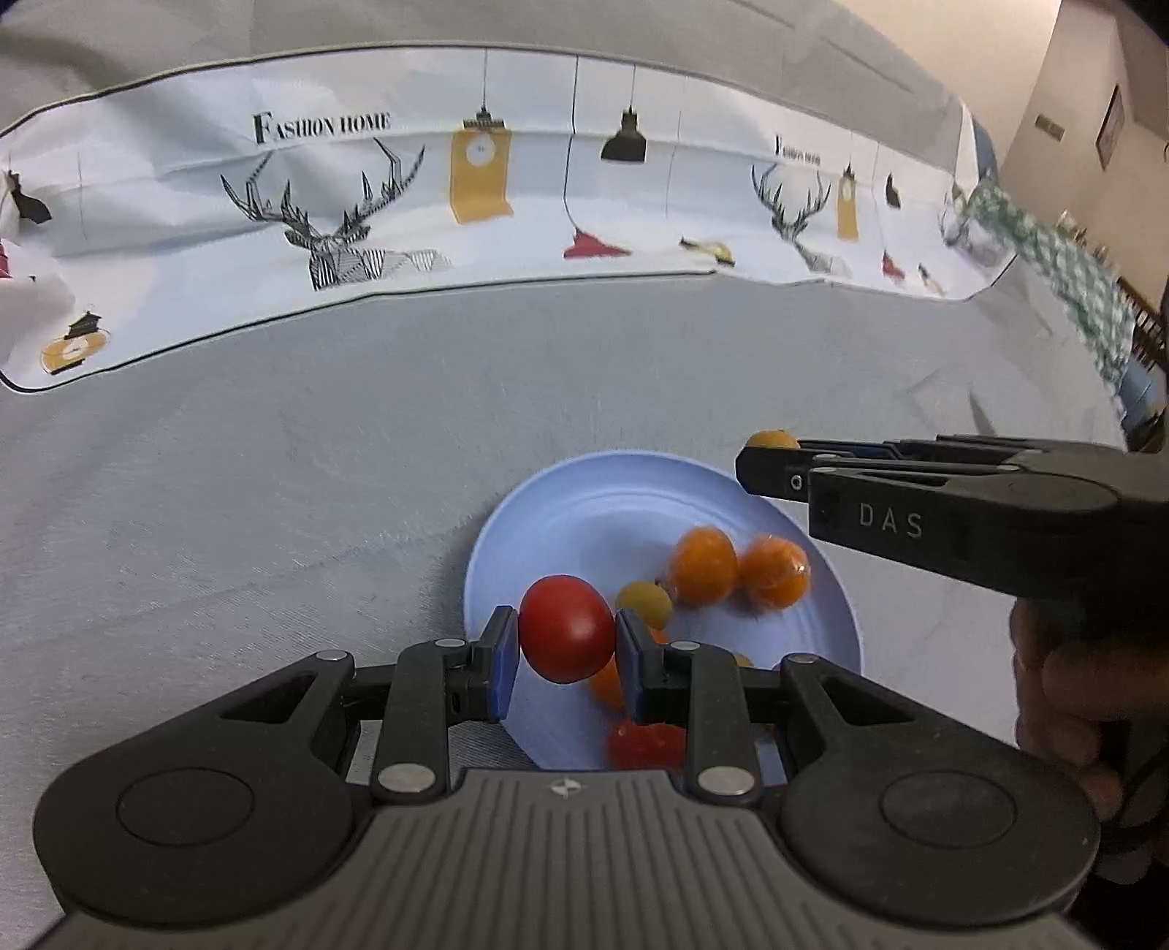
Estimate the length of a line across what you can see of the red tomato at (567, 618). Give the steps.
Physical size ≈ 3.1 cm
Endpoints: (567, 575), (567, 684)
Size in the image = 684 - 575 = 109 px
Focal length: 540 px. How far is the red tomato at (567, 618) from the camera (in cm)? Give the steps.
Depth = focal length · physical size / size in the image = 540 · 3.1 / 109 = 15.4 cm
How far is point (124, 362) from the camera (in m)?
0.283
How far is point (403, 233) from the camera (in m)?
0.450
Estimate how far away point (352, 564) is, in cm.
24.4
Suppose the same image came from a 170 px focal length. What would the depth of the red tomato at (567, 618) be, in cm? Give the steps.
Depth = focal length · physical size / size in the image = 170 · 3.1 / 109 = 4.8 cm
